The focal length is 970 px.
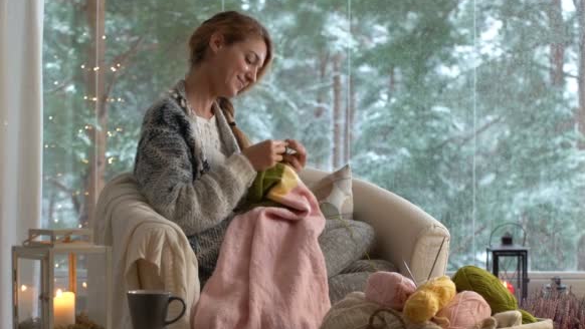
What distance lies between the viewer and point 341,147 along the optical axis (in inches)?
178

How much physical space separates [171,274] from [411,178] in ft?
8.23

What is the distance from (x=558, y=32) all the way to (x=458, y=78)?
552 millimetres

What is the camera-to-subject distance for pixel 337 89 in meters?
4.52

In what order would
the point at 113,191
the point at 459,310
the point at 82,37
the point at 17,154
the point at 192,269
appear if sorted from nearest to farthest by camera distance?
1. the point at 459,310
2. the point at 192,269
3. the point at 113,191
4. the point at 17,154
5. the point at 82,37

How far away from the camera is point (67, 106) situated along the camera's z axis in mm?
4244

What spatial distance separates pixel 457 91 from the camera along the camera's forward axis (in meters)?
4.60

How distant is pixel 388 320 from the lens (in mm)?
1759

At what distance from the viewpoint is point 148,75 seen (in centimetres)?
433

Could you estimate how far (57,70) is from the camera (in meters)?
4.24

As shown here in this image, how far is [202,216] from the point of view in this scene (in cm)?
249

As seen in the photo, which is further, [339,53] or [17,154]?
[339,53]

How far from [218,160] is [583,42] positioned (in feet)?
8.55

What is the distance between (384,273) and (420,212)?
3.42 ft

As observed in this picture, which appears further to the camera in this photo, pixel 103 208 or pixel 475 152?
pixel 475 152

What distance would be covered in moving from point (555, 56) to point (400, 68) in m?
0.78

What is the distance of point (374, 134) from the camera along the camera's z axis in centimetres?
456

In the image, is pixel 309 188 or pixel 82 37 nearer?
pixel 309 188

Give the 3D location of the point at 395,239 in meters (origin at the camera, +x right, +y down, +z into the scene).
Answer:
(0.30, 0.22, 2.82)

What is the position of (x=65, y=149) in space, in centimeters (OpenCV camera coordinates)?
(-100, -6, 426)

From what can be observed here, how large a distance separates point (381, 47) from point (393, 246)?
1.89 metres

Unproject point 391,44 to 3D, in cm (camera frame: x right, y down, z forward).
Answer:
(47, -57, 455)

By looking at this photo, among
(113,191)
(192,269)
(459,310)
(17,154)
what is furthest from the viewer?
(17,154)
